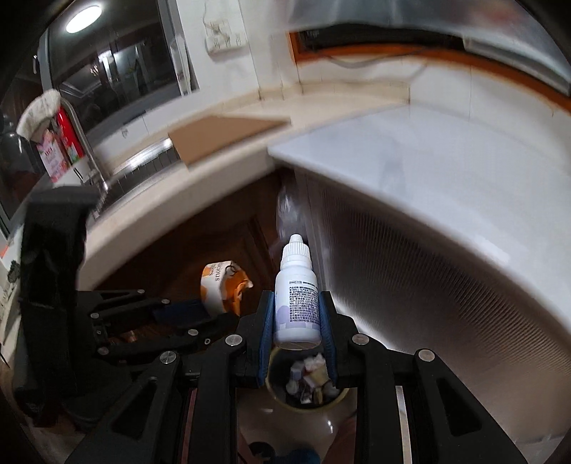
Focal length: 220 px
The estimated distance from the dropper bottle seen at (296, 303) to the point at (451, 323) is 219 millimetres.
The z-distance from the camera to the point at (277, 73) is 573 millimetres.
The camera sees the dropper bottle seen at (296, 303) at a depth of 107 millimetres.
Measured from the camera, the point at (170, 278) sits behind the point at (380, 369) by 233 millimetres.
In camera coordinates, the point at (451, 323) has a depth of 200 millimetres.
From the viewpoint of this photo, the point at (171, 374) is 56 millimetres away.
